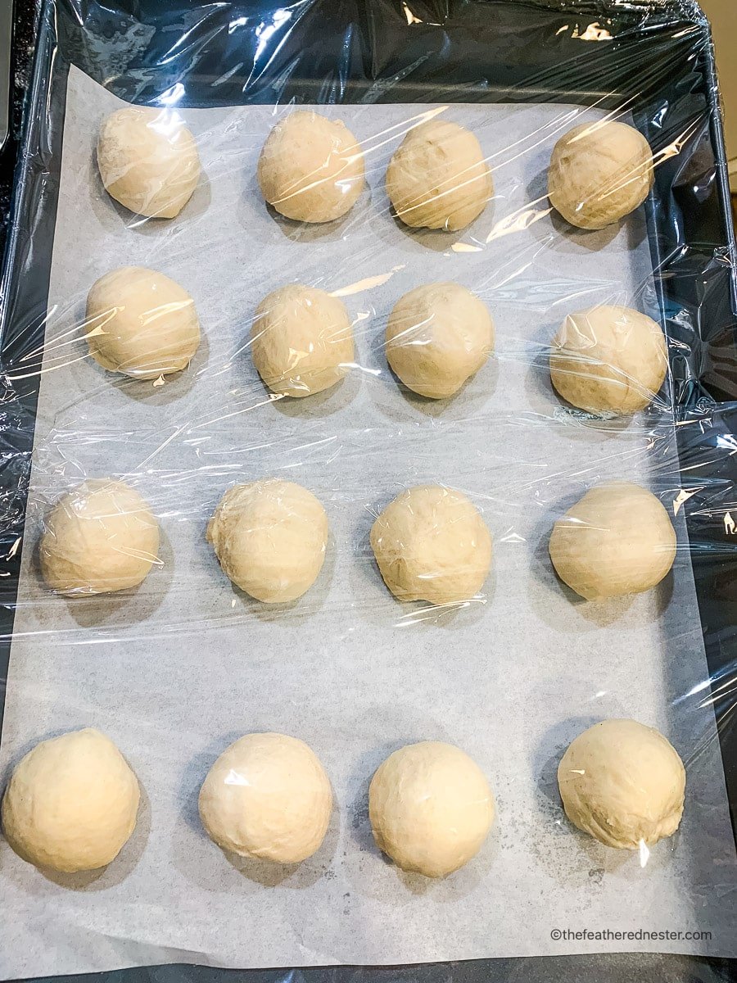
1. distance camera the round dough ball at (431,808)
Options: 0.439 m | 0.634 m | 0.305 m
0.439 m
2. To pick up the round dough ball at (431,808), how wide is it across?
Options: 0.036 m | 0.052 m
0.052 m
